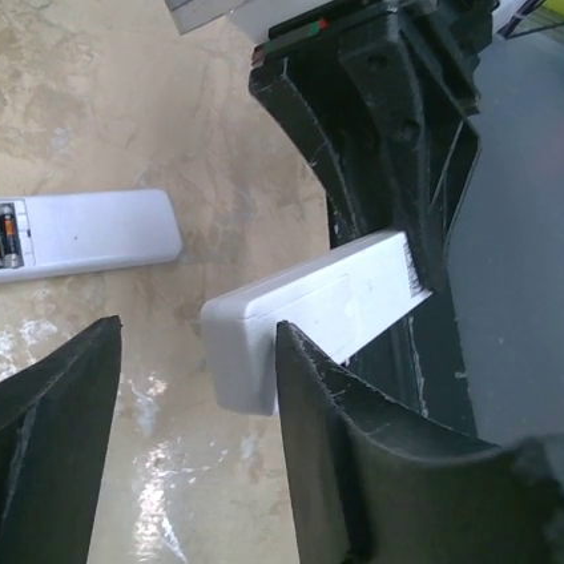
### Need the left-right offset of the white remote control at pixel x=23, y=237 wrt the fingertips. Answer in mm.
left 116

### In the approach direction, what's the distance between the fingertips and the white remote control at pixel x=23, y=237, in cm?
13.9

